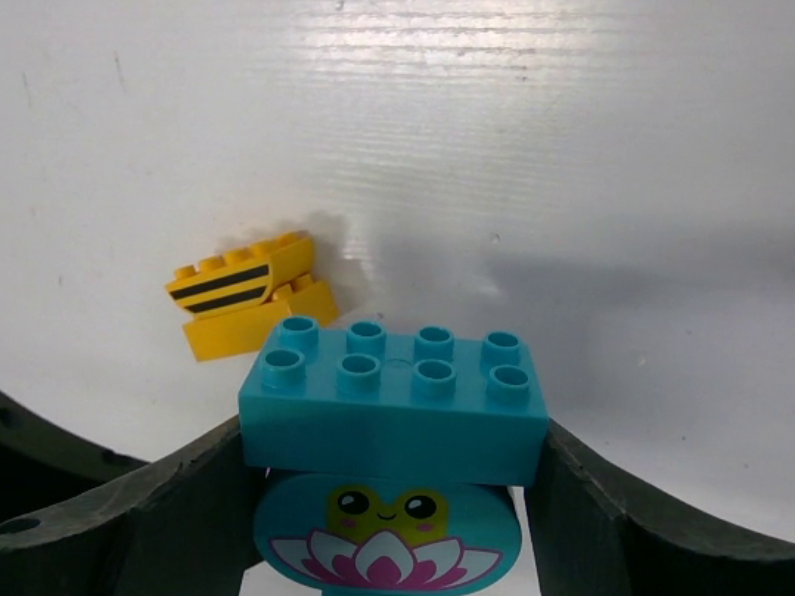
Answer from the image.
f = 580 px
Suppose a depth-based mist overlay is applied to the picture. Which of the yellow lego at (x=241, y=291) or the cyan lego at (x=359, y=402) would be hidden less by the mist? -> The cyan lego.
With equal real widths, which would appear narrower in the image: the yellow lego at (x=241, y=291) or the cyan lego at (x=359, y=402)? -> The yellow lego.
